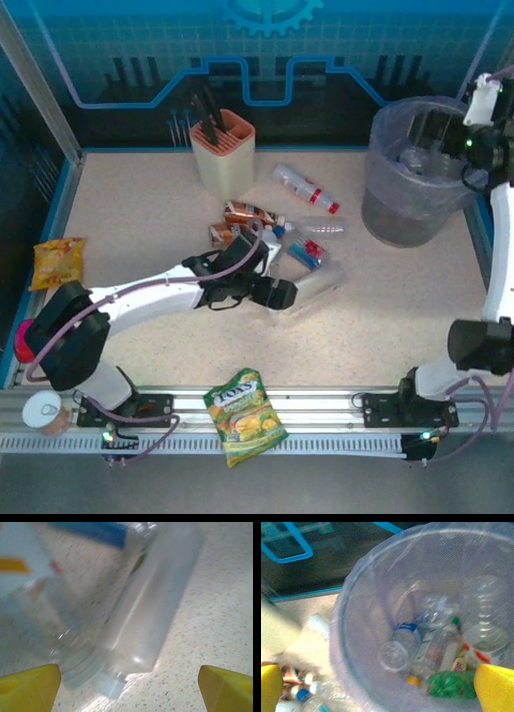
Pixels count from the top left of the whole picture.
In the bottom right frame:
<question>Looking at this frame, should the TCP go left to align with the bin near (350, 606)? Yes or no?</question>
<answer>yes</answer>
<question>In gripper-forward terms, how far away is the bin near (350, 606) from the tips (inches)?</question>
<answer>6.6</answer>
